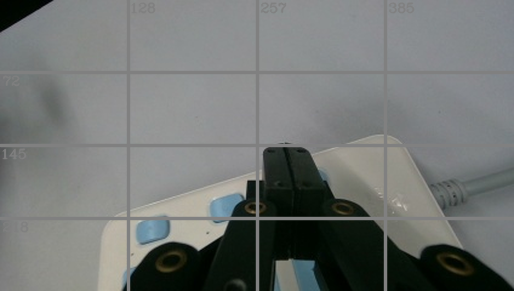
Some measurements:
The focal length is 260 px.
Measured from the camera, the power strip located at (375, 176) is 4.7 inches away.
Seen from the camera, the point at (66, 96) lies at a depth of 10.1 inches.
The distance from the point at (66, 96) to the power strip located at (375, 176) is 11.2 inches.
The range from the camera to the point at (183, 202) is 5.5 inches.
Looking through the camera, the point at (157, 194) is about 7.1 inches away.
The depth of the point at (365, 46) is 7.4 inches.
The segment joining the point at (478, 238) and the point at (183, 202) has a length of 5.7 inches.
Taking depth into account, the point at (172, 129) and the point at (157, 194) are 2.0 inches apart.
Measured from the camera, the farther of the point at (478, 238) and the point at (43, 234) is the point at (43, 234).
